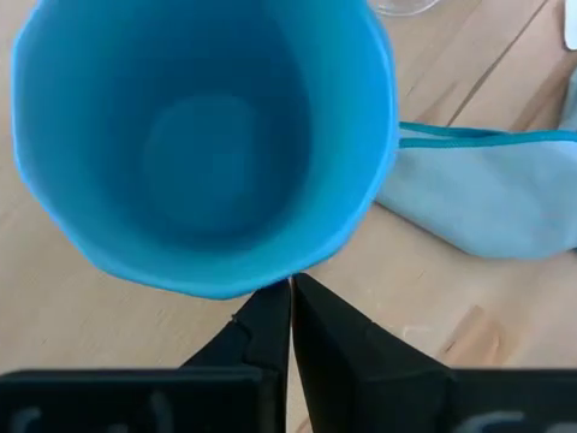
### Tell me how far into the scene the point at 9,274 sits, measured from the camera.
16 cm

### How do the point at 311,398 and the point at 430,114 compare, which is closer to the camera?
The point at 311,398

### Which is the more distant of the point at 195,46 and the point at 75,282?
The point at 75,282

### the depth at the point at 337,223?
9 cm

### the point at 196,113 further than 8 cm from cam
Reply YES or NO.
YES

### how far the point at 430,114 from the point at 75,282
23 cm

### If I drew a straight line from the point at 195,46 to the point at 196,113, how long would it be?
3 cm

